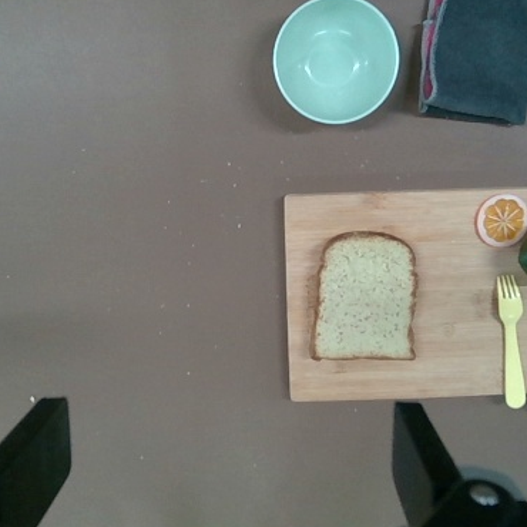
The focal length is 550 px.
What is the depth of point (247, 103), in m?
0.58
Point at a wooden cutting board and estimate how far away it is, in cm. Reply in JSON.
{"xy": [457, 326], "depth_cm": 61.2}
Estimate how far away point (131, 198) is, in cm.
60.3
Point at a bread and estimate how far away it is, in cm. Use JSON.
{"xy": [369, 277], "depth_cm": 58.0}
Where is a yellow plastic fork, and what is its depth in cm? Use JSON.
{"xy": [507, 291], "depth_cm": 59.4}
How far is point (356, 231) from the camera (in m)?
0.59
